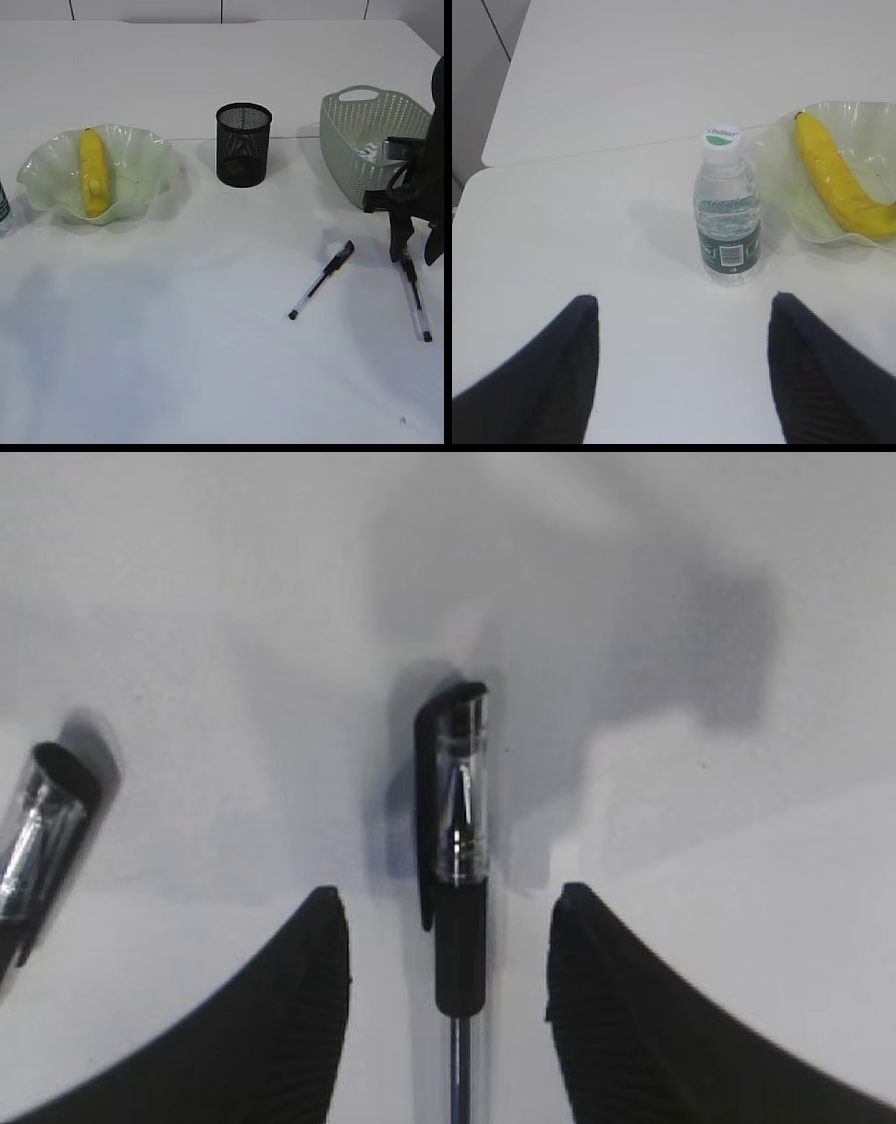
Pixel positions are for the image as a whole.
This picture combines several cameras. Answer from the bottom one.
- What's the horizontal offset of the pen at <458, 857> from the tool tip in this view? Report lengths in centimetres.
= right: 0.3
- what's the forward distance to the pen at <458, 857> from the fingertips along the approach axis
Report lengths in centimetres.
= 0.9
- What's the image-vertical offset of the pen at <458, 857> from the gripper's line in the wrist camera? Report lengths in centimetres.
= up: 0.4
